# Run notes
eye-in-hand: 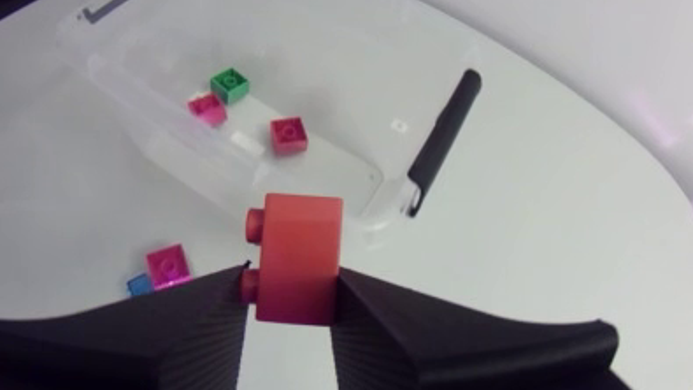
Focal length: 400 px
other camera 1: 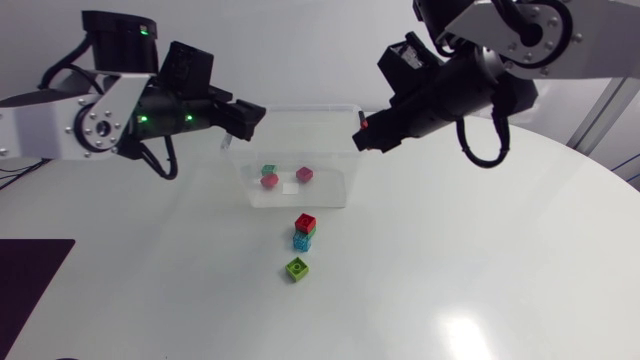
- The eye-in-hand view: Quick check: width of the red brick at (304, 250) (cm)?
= 2.0
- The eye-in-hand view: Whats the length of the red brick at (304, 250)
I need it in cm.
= 3.4
